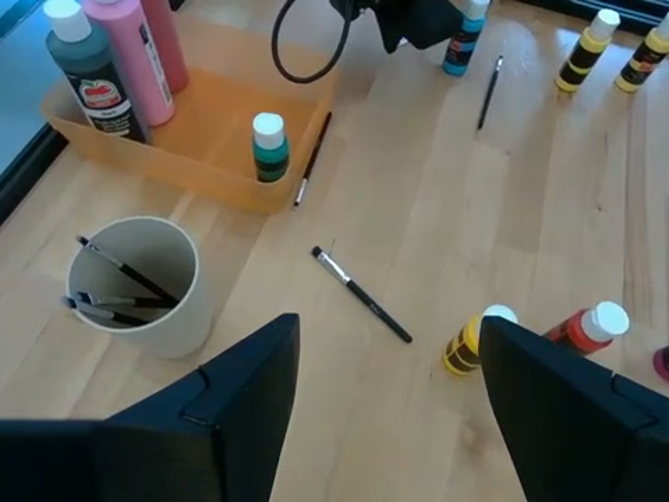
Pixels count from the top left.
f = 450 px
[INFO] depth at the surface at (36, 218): 0.456 m
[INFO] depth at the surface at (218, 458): 0.059 m
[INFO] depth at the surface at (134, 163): 0.467 m
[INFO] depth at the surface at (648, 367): 0.424 m
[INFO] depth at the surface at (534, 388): 0.079 m
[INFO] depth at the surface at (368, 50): 0.605 m
